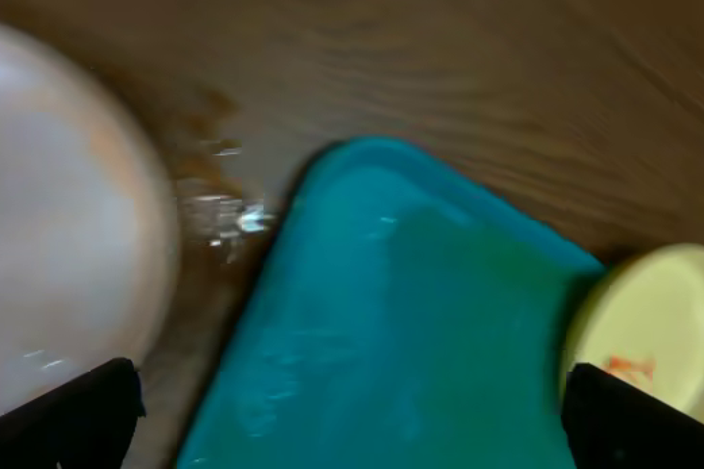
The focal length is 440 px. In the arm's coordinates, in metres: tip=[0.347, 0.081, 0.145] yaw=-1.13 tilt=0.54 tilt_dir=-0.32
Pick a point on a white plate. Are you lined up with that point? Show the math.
White plate: at (47, 216)
Going straight down, the gripper lands at: (241, 267)
Error right in the image ~ -0.087 m
Error up in the image ~ 0.028 m
Image right, in the arm's axes = (cos(yaw), sin(yaw)) = (cos(-1.13), sin(-1.13)) = (0.427, -0.904)
Image up, in the arm's axes = (-sin(yaw), cos(yaw)) = (0.904, 0.427)
Move = error right * image right + error up * image up = -0.087 * (0.427, -0.904) + 0.028 * (0.904, 0.427) = (-0.012, 0.091) m
New position = tip + move = (0.347, 0.081) + (-0.012, 0.091) = (0.335, 0.172) m
Distance to move = sqrt((-0.012)**2 + 0.091**2) = 0.092 m
Lined up (within 0.02 m)? 0.092 >= 0.02, so no
